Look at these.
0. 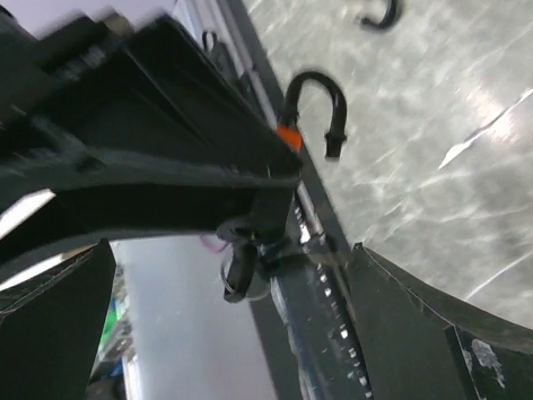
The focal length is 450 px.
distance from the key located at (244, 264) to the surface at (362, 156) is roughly 23 cm
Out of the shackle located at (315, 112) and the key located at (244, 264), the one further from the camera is the shackle.
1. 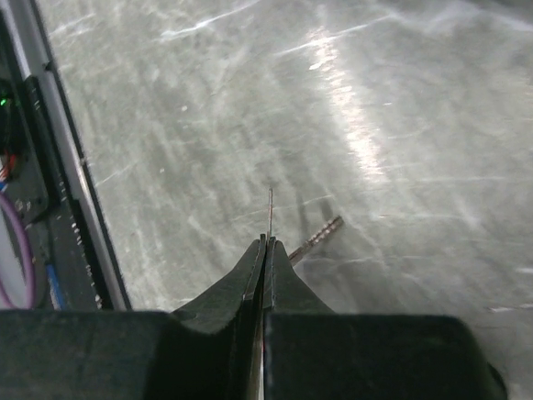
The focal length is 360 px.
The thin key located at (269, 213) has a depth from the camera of 19 cm.
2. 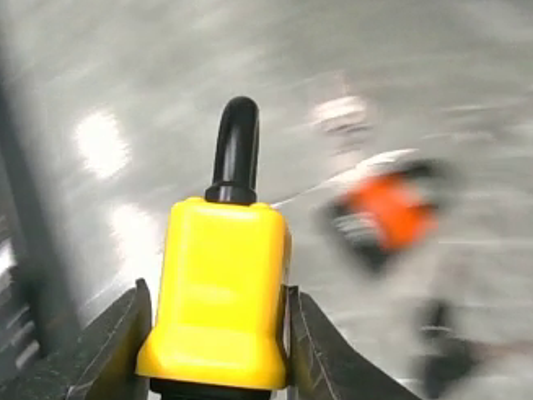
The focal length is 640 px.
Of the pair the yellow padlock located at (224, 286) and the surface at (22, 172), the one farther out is the surface at (22, 172).
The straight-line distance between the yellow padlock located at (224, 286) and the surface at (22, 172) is 34 cm.
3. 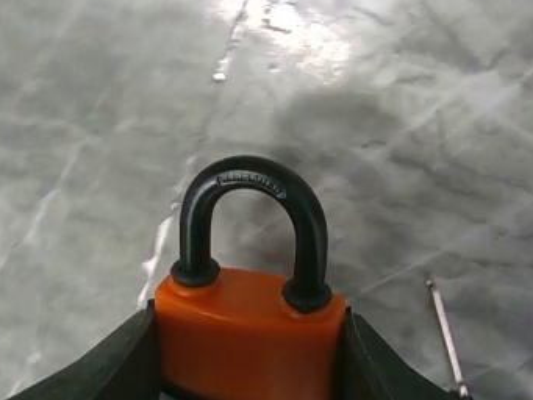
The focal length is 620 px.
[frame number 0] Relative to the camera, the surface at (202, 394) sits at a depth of 56 cm.
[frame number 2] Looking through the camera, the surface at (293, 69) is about 41 cm away.
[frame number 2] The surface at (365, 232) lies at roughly 37 cm from the camera.
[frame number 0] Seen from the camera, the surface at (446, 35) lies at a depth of 32 cm.
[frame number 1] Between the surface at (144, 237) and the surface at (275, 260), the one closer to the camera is the surface at (275, 260).
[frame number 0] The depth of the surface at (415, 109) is 33 cm.
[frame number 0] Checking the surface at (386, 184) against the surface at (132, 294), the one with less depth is the surface at (386, 184).
